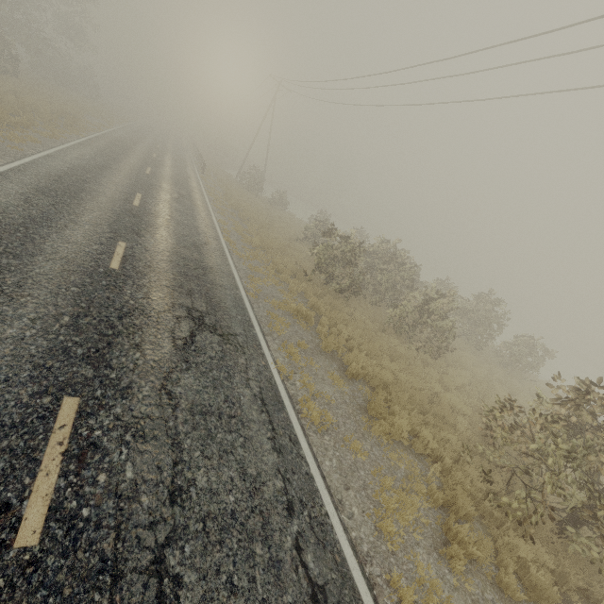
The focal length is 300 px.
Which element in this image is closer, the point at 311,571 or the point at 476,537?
the point at 311,571

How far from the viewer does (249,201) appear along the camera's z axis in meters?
27.3

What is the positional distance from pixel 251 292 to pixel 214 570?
26.7 feet

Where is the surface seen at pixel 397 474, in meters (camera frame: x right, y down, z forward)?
(1.98, 3.57, 6.25)

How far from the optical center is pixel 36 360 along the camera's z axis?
4.31 metres

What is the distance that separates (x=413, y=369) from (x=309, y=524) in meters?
7.72

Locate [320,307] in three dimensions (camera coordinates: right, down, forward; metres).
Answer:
(0.74, 0.21, 12.16)

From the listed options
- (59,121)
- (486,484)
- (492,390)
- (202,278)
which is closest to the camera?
(486,484)

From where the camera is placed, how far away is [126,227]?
31.7 ft

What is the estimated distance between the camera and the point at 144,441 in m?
4.05

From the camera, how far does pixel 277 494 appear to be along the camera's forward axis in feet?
14.3

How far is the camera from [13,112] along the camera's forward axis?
1600cm

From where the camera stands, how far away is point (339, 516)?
15.2 ft

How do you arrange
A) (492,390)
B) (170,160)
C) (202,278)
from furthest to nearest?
1. (170,160)
2. (492,390)
3. (202,278)

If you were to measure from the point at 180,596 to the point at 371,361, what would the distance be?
8060 millimetres

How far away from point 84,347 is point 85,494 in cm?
241

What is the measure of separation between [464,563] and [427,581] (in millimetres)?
1042

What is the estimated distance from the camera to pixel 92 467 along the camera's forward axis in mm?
3494

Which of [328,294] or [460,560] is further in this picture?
[328,294]

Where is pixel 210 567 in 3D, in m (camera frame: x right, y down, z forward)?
(-0.98, 2.85, 3.24)

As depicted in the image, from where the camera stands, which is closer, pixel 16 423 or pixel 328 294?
pixel 16 423

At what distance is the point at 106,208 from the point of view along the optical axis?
10.3 meters

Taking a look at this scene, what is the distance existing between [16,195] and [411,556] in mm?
12255
